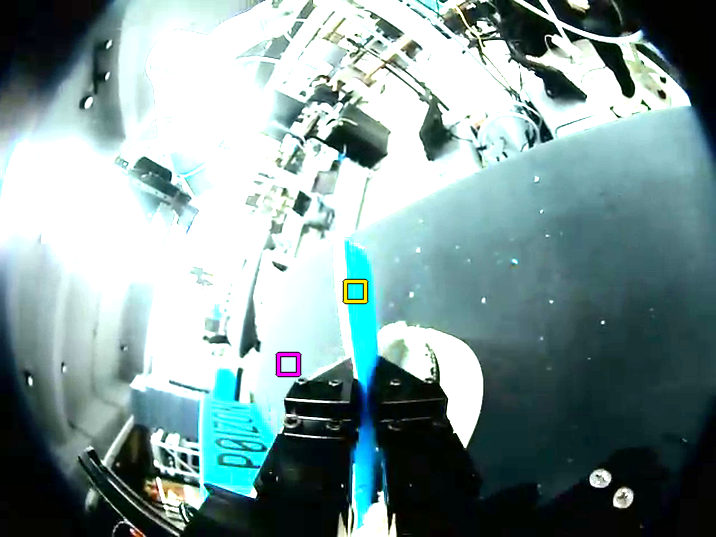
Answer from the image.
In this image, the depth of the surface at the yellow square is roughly 4.0 in.
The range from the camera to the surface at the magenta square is 16.0 in.
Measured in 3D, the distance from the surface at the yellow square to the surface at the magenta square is 14.6 in.
